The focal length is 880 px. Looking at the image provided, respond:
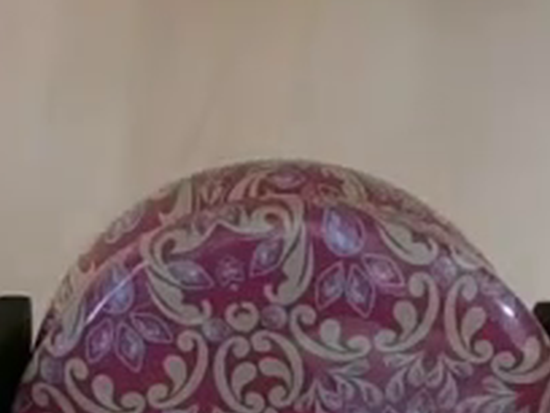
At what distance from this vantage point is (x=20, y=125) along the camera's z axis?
21.1 cm

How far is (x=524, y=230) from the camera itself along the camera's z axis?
26.2cm

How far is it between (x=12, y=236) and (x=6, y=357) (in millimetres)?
128

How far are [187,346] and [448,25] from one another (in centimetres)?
18.8

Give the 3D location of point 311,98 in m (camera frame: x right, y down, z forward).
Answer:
(0.009, -0.029, 0.238)

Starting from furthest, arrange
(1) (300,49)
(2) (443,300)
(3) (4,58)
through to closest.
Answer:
(1) (300,49) > (3) (4,58) > (2) (443,300)

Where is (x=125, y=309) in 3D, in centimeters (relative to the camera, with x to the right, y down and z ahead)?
(-1.5, 1.0, 8.6)

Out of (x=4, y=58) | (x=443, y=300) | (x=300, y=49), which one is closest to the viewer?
(x=443, y=300)

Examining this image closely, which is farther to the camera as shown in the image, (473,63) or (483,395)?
(473,63)

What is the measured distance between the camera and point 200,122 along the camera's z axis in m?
0.228

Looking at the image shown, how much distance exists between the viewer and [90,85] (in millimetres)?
218

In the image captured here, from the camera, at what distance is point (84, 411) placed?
0.285ft

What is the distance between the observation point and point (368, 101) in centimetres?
24.4

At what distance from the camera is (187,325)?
8.6cm

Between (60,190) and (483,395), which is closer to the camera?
(483,395)

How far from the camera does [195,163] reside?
0.745 feet

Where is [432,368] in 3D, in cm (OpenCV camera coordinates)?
(1.5, 1.6, 8.9)

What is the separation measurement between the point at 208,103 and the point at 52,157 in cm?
4.3

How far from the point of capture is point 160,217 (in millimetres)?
90

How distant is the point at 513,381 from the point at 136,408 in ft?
0.124

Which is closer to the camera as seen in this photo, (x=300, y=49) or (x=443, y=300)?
(x=443, y=300)

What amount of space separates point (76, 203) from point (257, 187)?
135 mm
